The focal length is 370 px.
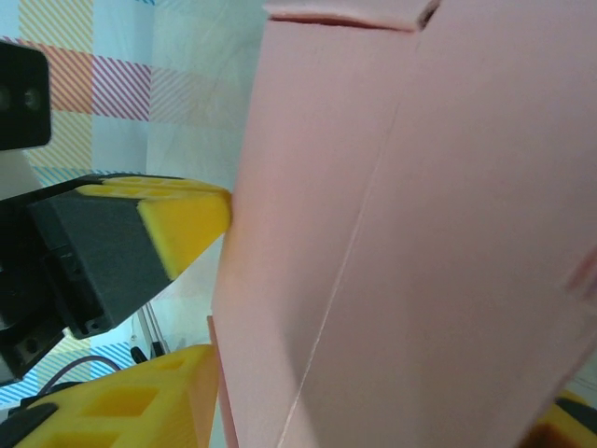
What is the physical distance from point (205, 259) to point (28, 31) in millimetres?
441

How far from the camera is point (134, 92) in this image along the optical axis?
22.96 inches

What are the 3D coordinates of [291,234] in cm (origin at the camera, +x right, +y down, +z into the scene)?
(-0.1, 0.3, 10.8)

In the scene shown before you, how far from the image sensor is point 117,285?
14.7 centimetres

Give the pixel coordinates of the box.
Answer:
(420,233)

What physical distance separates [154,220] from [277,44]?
0.08m

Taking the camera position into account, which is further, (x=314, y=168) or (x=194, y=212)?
(x=194, y=212)

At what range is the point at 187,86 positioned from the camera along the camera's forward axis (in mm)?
372

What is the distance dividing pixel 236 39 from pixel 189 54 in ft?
0.41

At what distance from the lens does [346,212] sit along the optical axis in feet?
0.28

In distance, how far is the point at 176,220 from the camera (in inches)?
5.82

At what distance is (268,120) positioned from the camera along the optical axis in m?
0.13

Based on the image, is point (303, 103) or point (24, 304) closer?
point (303, 103)

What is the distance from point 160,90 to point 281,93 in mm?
416

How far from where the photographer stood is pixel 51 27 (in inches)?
19.90

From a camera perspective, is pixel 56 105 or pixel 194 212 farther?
pixel 56 105

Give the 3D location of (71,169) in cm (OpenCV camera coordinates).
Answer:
(-35.4, -8.9, 57.7)

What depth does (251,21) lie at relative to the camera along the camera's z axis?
24.0 centimetres
